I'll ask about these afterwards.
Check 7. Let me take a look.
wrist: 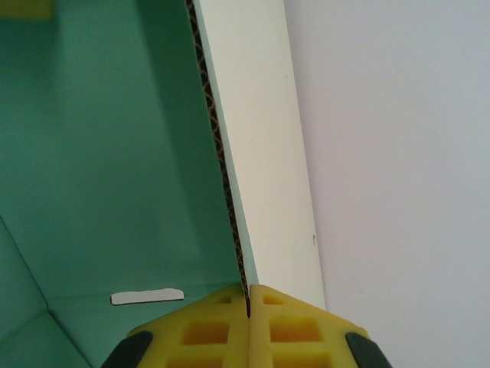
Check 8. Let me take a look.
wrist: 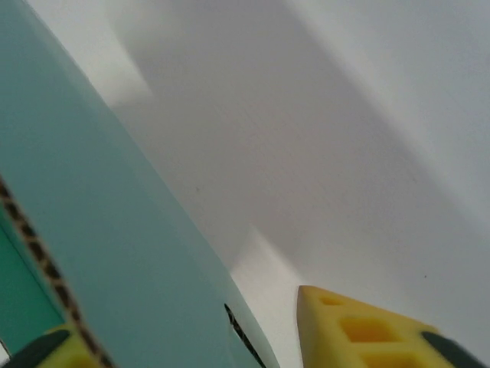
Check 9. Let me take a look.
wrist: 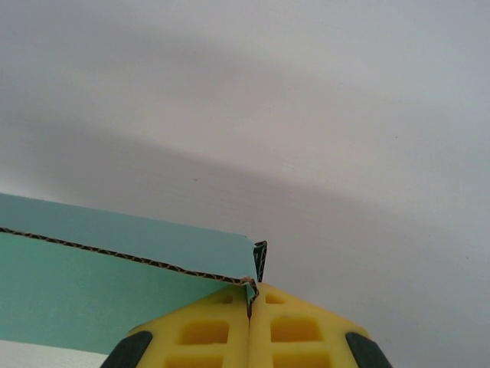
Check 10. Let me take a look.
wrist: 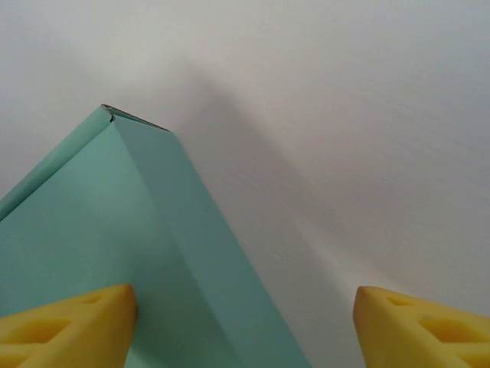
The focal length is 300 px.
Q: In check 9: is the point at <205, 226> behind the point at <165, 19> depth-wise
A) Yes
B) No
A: B) No
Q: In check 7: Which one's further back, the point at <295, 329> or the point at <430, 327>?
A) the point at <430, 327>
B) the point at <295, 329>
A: A) the point at <430, 327>
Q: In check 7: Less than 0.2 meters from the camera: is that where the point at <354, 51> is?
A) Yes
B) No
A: B) No
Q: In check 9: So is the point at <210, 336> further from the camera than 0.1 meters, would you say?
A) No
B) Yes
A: A) No
